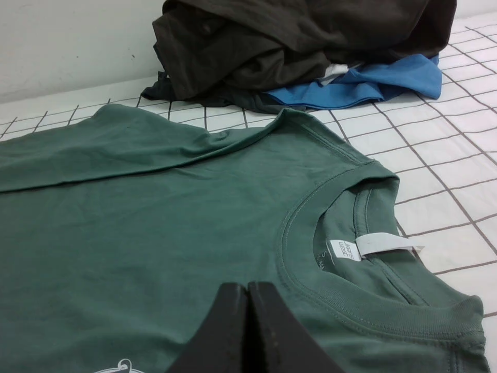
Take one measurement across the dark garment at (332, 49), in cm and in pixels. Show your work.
Actual size ≈ 34.9 cm
Opposite edges: (159, 49), (440, 49)
Apparent size = 440 − 159 = 281 px
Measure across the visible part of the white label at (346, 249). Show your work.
Actual size ≈ 2.2 cm
Opposite edges: (328, 246), (359, 252)
Apparent size = √((359 − 328)² + (252 − 246)²) = 32 px
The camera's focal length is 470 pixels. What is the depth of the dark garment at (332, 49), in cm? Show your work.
Distance = focal length × actual size ÷ apparent size = 470 × 34.9 ÷ 281 = 58.4 cm
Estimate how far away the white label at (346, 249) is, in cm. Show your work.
Distance = focal length × actual size ÷ apparent size = 470 × 2.2 ÷ 32 = 32.3 cm
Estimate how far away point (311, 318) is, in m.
0.29
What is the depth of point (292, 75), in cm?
56.7
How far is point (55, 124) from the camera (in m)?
0.66
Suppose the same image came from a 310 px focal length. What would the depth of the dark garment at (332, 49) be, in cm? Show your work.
Distance = focal length × actual size ÷ apparent size = 310 × 34.9 ÷ 281 = 38.5 cm
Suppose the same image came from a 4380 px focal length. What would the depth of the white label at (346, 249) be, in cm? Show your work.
Distance = focal length × actual size ÷ apparent size = 4380 × 2.2 ÷ 32 = 301.1 cm
